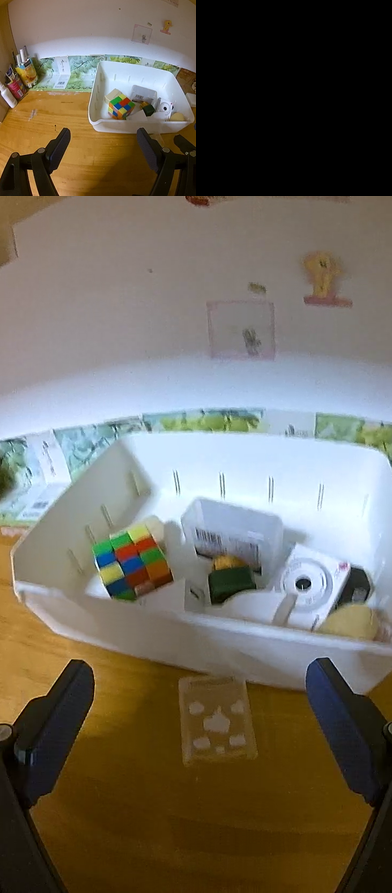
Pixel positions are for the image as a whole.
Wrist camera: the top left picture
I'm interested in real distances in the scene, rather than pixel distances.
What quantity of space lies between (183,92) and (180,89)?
0.02 meters

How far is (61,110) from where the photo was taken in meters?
0.33

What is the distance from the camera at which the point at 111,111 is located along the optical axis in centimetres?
28.7

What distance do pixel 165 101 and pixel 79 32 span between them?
381 mm

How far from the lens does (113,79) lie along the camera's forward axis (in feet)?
1.36

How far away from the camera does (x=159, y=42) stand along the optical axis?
0.30 meters

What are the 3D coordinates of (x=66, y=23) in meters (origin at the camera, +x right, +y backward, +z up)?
(-0.116, -0.282, 0.266)

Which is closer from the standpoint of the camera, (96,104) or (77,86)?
(96,104)

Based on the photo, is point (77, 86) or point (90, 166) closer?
point (90, 166)

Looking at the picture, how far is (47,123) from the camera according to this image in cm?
29.3

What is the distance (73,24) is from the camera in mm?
287

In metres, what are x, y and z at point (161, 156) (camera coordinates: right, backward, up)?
(0.051, -0.061, -0.048)

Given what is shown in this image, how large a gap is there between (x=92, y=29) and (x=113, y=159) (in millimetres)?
407

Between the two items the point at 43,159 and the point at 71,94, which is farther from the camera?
the point at 71,94

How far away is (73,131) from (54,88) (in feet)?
0.69

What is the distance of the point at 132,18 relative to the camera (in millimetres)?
255

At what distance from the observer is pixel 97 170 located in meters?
0.21
